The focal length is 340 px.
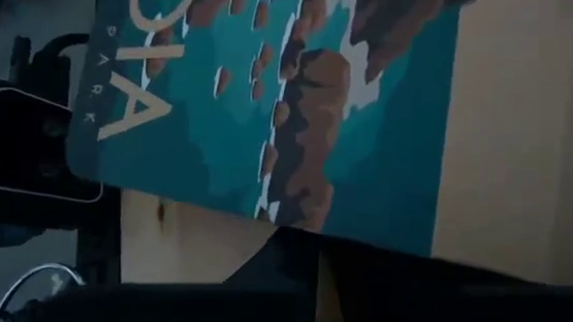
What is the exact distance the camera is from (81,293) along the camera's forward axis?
36mm

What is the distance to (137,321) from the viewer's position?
0.119ft

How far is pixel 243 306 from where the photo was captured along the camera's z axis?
0.116 feet

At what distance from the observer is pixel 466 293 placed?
37 mm

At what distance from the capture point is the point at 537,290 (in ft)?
0.12
